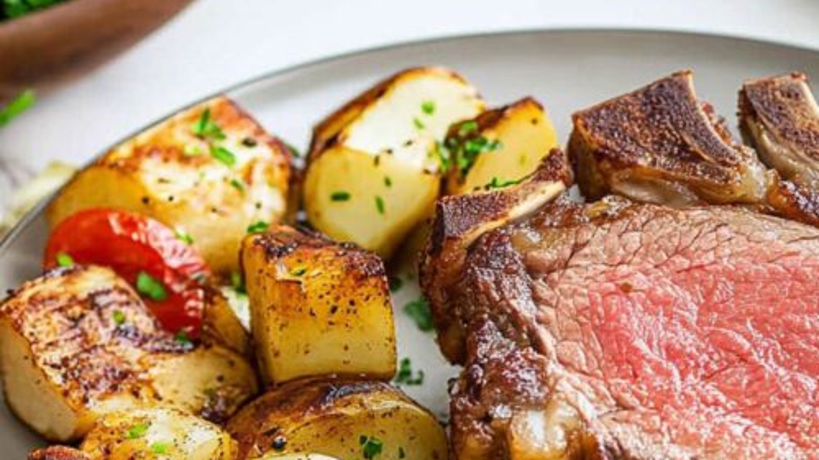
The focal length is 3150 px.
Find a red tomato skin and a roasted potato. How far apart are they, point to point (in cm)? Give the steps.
Red tomato skin: at (138, 258), depth: about 74.1 cm
Roasted potato: at (192, 179), depth: about 76.7 cm
Difference in the image plane: about 2.0 cm
Depth difference = 76.7 - 74.1 = 2.6 cm
Distance = sqrt(difference in the image plane^2 + depth difference^2) = sqrt(2.0^2 + 2.6^2) = 3.3 cm
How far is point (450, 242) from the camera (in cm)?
70.2
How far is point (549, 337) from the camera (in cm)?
68.6
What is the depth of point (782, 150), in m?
0.719
